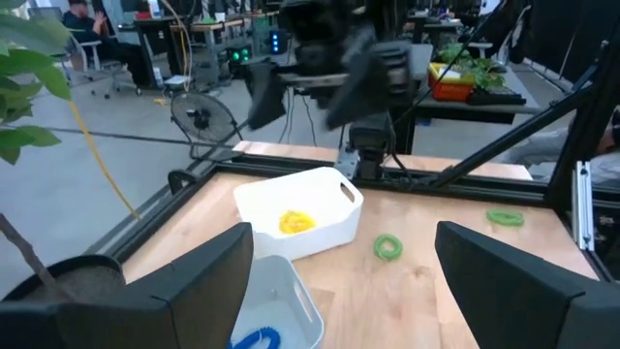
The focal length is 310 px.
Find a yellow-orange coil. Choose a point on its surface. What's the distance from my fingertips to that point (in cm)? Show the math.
Where the fingertips would meet: pixel (341, 232), depth ≈ 11.0 cm
Yellow-orange coil: pixel (294, 222), depth ≈ 57.3 cm
Ahead = object depth − fingertip depth = 57.3 − 11.0 = 46.3 cm
Right of the fingertips ≈ -4.2 cm
Down from the fingertips ≈ 6.3 cm
Straight-line distance = √(ahead² + right² + down²) = √(46.3² + (-4.2)² + 6.3²) = 46.9 cm
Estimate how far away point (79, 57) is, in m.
4.332
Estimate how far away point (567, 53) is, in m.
3.608
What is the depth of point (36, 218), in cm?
191.9
